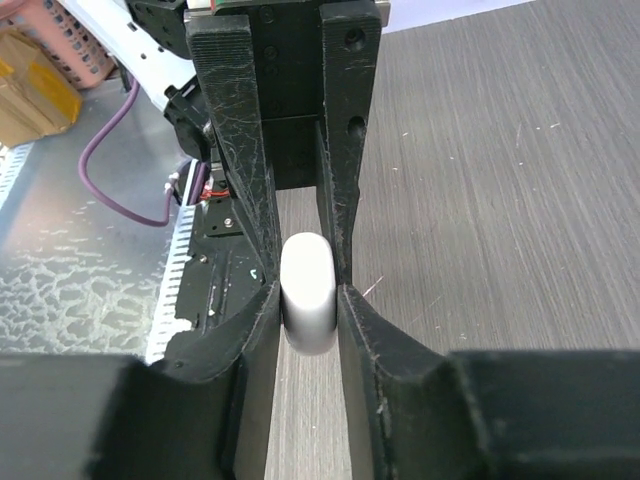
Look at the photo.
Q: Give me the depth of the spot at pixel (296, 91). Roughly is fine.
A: 17cm.
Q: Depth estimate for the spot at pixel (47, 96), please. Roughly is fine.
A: 65cm.
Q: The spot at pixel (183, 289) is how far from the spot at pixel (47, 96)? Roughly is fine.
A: 46cm.
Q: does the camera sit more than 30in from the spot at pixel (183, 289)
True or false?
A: False.
